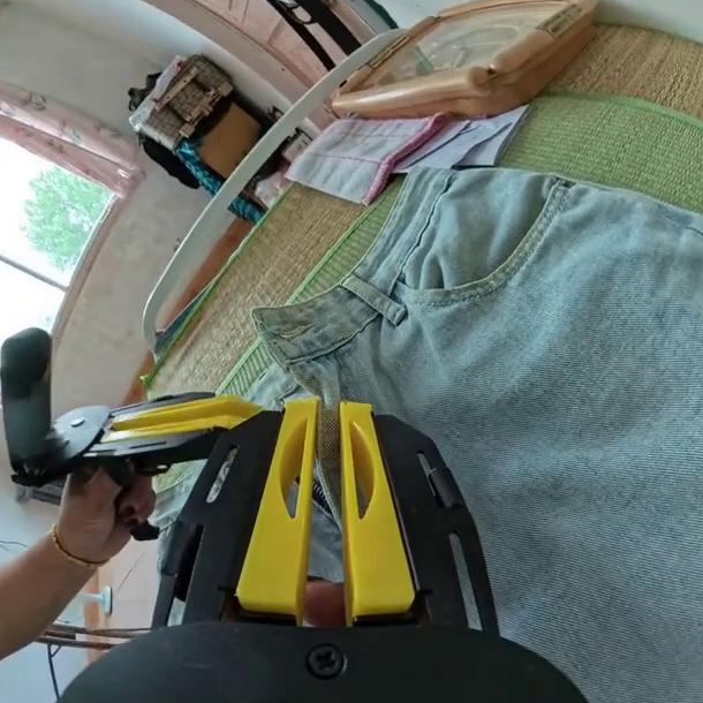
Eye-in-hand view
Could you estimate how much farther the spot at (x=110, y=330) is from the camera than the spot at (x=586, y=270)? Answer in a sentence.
The depth of the spot at (x=110, y=330) exceeds that of the spot at (x=586, y=270) by 250.5 cm.
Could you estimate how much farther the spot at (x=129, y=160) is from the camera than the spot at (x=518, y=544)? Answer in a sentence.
The depth of the spot at (x=129, y=160) exceeds that of the spot at (x=518, y=544) by 206.2 cm.
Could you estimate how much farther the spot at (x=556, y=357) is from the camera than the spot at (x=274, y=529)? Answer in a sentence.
The depth of the spot at (x=556, y=357) exceeds that of the spot at (x=274, y=529) by 13.8 cm.
